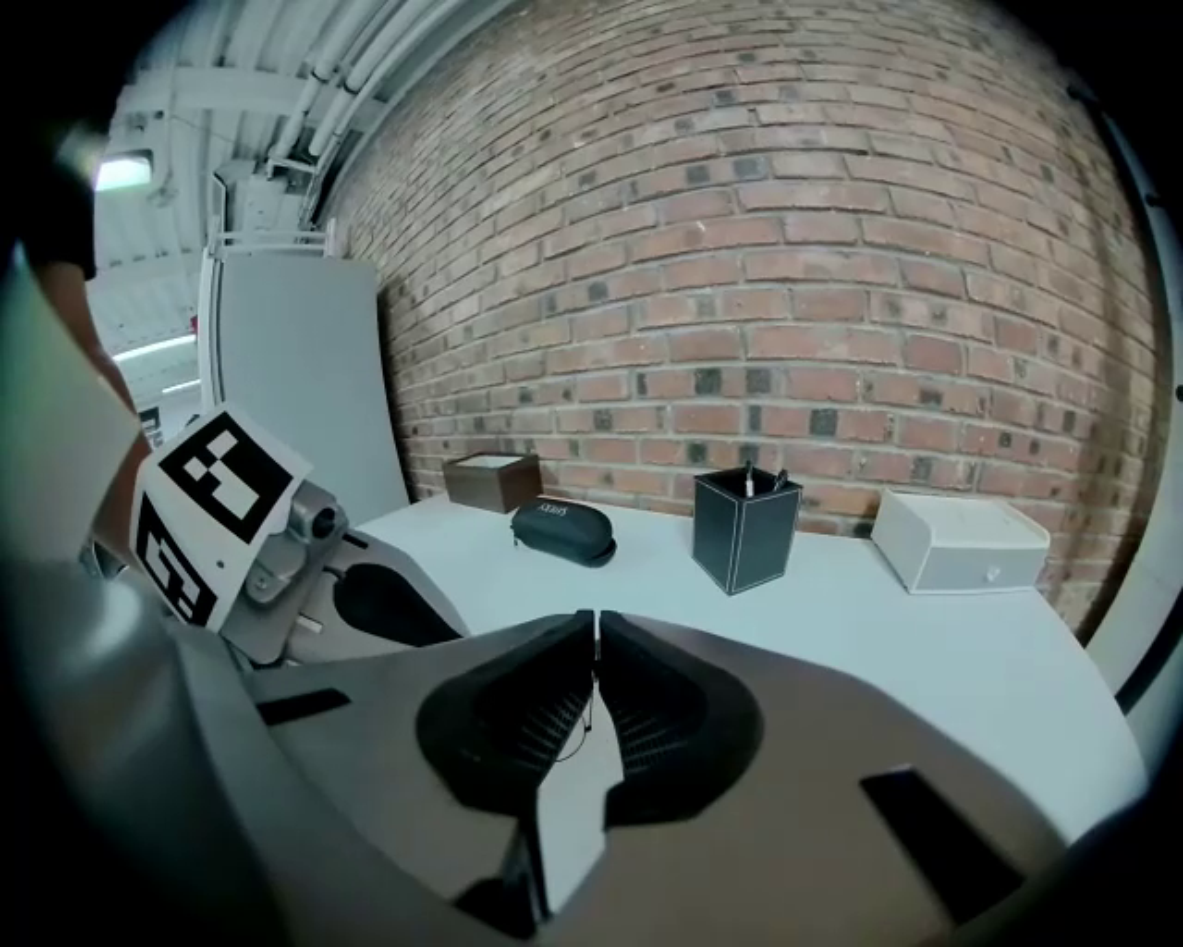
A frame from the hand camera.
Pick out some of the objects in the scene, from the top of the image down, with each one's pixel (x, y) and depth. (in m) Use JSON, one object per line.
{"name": "brown tissue box", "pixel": [490, 481], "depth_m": 0.535}
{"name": "black pen holder", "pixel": [743, 542], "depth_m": 0.259}

